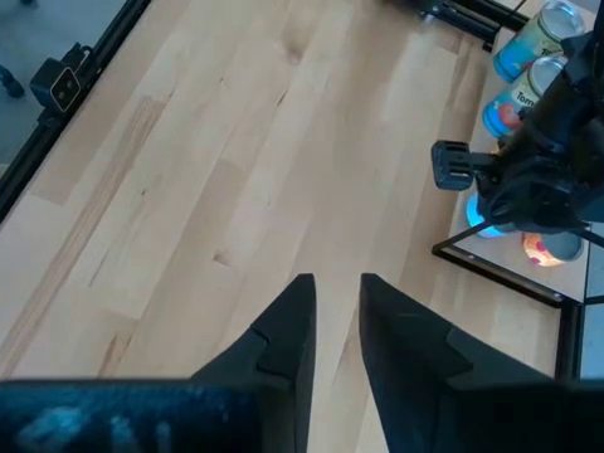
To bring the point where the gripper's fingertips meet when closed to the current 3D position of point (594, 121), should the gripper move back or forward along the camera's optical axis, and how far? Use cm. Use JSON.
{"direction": "forward", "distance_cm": 20.8}

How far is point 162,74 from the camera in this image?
1.823ft

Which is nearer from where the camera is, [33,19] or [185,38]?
[185,38]

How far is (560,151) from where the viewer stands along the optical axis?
1.192 feet

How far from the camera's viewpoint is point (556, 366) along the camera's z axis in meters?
0.56

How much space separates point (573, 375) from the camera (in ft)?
1.77

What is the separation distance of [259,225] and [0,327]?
0.31 metres

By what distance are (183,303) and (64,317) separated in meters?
0.13

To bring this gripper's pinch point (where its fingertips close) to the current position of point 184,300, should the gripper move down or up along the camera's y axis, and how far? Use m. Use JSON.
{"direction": "down", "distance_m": 0.068}

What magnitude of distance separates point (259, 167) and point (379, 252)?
0.643ft

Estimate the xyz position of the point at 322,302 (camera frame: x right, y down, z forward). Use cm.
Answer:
(2.6, 9.5, 51.2)

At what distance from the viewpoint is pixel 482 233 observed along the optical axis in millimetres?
534

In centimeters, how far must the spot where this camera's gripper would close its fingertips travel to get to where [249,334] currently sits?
4.2

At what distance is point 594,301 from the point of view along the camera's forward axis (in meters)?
0.53

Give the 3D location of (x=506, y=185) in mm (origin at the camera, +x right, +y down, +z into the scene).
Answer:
(200, -40, 402)

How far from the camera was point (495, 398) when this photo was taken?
0.05 m

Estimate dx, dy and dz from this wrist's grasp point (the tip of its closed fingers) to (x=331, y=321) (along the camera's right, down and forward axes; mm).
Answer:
(29, 100, 398)

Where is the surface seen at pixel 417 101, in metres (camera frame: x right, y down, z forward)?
(0.181, -0.197, 0.644)

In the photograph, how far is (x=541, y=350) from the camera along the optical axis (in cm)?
56.1

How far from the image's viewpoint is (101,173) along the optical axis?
1.626ft

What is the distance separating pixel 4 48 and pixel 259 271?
56.89 inches

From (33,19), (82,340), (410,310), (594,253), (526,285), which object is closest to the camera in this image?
(410,310)

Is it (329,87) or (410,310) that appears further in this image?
(329,87)

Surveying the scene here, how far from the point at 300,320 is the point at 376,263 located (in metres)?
0.48

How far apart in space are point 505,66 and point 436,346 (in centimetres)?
68.4

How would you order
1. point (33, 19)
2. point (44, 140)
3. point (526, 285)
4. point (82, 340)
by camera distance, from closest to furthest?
point (82, 340)
point (44, 140)
point (526, 285)
point (33, 19)
